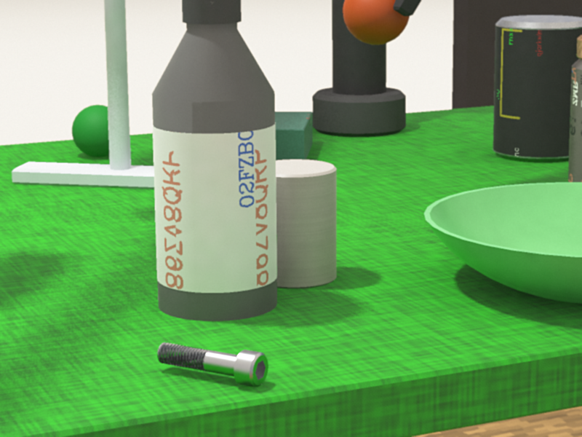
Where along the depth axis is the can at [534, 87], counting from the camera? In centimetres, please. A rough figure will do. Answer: 115
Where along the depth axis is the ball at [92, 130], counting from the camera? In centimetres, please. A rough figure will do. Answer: 118
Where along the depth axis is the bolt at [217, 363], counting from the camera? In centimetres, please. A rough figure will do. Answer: 65
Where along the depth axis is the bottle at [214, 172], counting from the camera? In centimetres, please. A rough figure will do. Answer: 73
